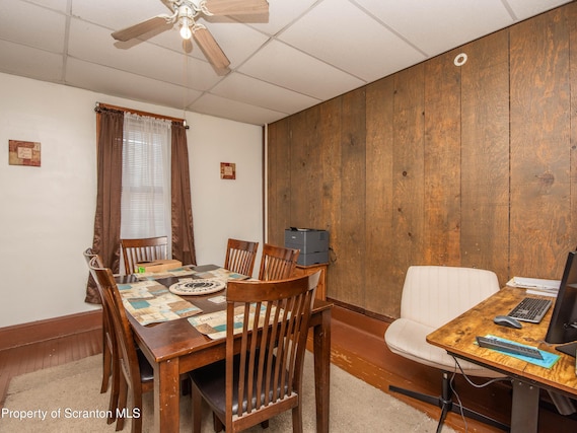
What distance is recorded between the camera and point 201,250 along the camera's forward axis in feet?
12.6

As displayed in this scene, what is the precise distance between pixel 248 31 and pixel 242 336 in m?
2.07

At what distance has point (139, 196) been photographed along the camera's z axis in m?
3.29

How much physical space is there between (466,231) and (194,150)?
10.6ft

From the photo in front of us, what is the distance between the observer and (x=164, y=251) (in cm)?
300

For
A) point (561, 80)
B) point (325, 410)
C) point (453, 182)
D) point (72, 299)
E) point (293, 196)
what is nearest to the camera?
point (325, 410)

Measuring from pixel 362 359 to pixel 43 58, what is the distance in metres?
3.73

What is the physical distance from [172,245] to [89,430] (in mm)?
2101

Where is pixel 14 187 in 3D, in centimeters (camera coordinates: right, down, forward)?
(-262, -28, 267)

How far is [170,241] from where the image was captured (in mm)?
3519

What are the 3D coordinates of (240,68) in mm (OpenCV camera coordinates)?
(-443, -1377, 2621)

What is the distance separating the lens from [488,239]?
7.23 ft

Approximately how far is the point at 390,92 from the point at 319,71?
733 mm

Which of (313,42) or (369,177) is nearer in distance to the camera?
(313,42)

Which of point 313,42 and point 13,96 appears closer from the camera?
point 313,42

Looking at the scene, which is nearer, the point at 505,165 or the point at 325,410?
the point at 325,410

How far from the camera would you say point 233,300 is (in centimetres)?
102

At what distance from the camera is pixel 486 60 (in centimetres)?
219

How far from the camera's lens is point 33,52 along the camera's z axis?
229 cm

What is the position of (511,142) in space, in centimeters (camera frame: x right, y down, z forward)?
(164, -54, 209)

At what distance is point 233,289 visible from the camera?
102cm

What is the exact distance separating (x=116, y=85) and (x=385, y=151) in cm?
287

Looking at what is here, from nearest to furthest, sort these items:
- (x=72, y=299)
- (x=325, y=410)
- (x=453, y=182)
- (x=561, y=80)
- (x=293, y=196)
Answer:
(x=325, y=410) → (x=561, y=80) → (x=453, y=182) → (x=72, y=299) → (x=293, y=196)
